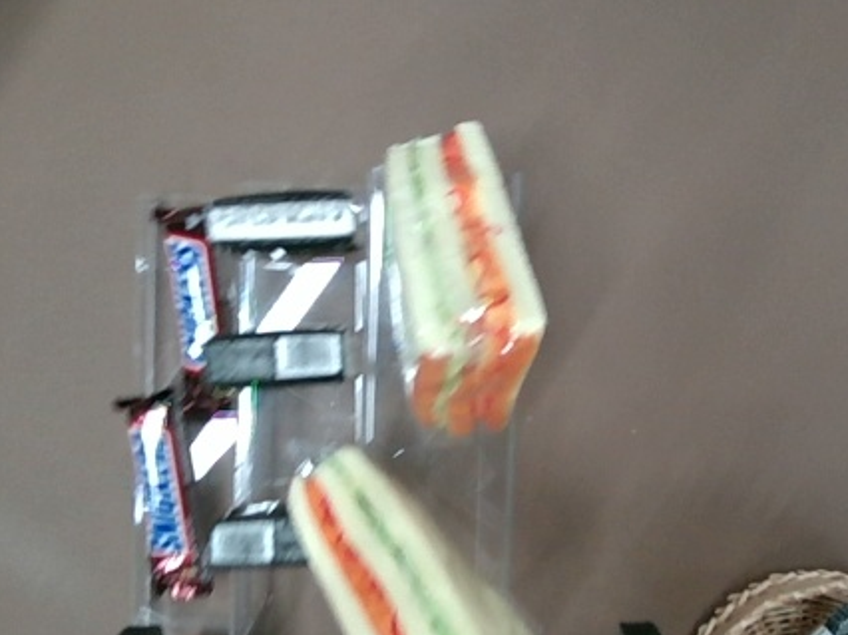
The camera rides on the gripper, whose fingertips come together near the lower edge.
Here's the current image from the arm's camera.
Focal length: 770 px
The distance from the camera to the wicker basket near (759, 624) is 51.8 cm.
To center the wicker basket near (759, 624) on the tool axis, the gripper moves 22.0 cm right and 16.7 cm down.
